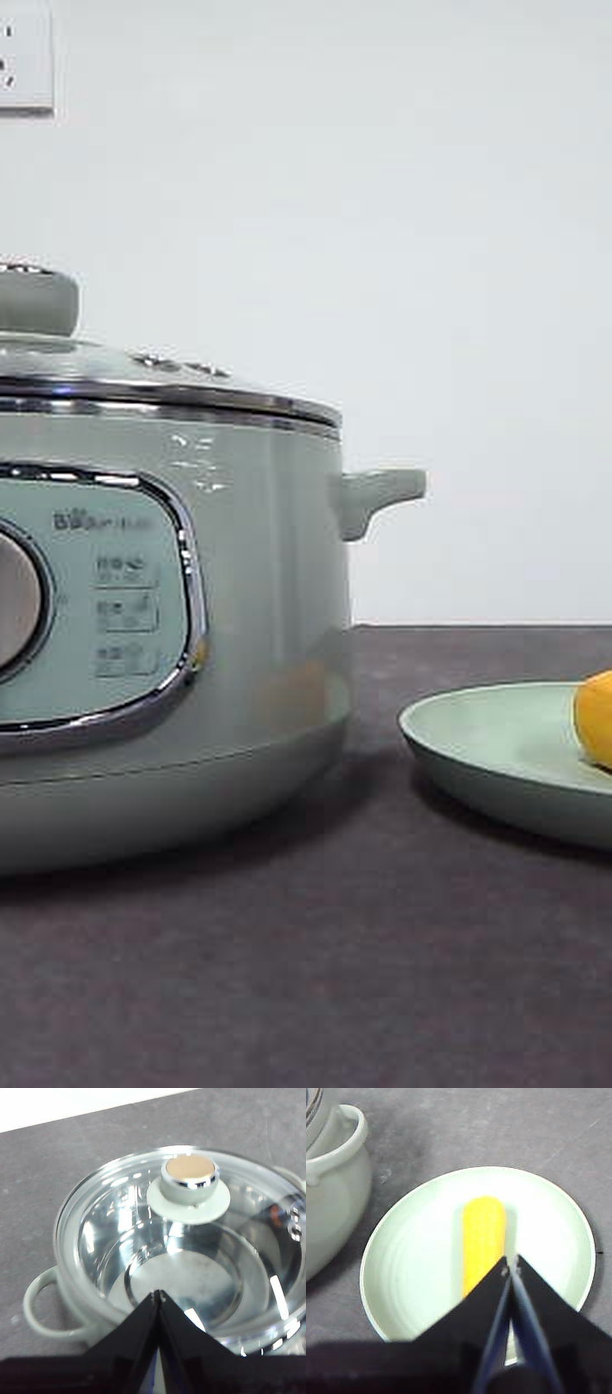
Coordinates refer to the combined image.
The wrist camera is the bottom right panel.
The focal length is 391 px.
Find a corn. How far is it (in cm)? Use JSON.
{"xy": [481, 1239], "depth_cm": 33.1}
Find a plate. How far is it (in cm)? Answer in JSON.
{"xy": [409, 1262], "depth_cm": 36.1}
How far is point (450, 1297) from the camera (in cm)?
33.6
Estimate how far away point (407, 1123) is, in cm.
50.8
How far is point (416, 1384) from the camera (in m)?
0.053
